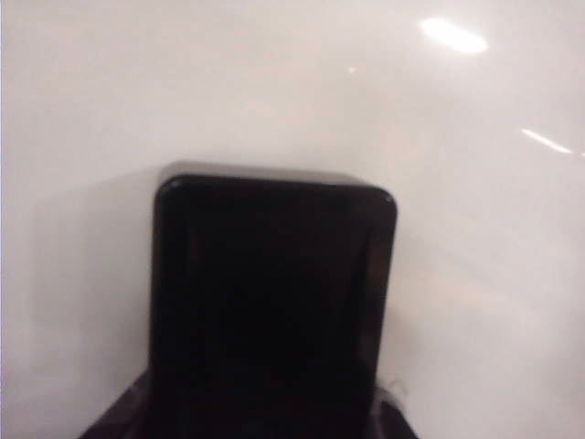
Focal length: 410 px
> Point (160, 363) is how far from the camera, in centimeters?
8.6
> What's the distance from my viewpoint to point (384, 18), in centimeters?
10.2
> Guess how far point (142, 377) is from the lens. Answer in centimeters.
9.1
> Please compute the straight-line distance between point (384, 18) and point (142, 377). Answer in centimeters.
10.1
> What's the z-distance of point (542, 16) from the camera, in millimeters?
114
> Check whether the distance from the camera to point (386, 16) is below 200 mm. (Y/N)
Y.
